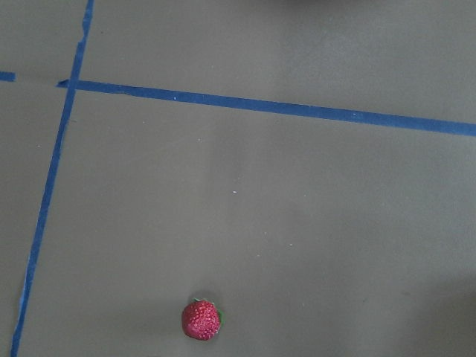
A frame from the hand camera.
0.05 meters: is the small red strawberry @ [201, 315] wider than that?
no
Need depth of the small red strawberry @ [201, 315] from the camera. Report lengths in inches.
approximately 11.0 inches
